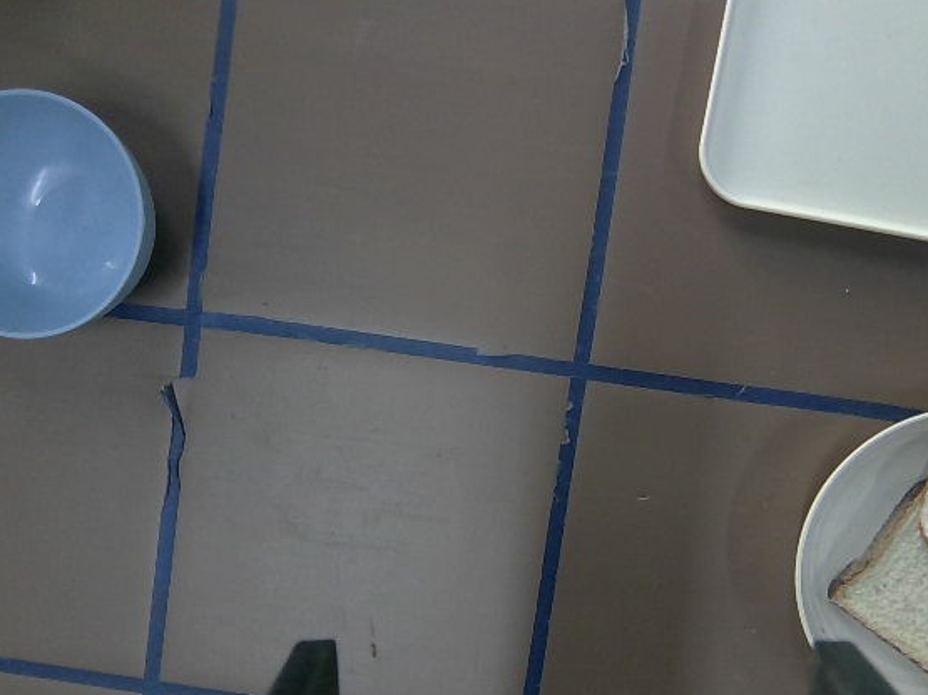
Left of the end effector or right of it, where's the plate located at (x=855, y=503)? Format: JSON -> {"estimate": "right"}
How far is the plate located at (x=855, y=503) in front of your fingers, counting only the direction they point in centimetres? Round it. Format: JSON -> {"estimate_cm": 31}
